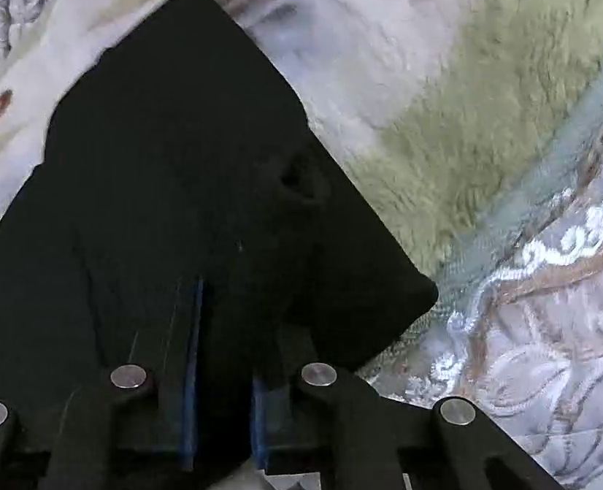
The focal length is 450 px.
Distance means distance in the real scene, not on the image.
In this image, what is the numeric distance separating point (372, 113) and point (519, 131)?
5.4 cm

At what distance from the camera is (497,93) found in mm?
134

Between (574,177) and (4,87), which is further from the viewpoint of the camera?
(4,87)

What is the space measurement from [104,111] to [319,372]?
0.162 m

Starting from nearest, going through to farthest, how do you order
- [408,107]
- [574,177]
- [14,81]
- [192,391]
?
[192,391] → [574,177] → [408,107] → [14,81]

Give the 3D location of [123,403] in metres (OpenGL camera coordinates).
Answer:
(-0.030, -0.029, -0.072)

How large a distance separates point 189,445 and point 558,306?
11.7 centimetres

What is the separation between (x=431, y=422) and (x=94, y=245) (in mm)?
160

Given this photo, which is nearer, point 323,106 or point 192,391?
point 192,391

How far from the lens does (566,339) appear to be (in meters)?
0.127

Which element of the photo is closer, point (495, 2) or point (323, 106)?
point (495, 2)

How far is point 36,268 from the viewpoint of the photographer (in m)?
0.204

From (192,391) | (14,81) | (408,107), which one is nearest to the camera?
(192,391)

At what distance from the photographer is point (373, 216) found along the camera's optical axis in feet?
0.444

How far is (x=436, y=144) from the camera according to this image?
144mm

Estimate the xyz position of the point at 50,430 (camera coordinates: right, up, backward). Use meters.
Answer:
(-0.042, -0.035, -0.066)

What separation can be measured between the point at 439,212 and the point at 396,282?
1.22 inches

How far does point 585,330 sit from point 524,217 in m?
0.044

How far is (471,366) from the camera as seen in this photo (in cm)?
13.6

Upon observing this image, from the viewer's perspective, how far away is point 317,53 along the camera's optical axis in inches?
6.90

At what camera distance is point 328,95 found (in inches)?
6.60

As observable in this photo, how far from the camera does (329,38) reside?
17.4cm

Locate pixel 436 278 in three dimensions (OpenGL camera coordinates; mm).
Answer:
(43, -11, -139)
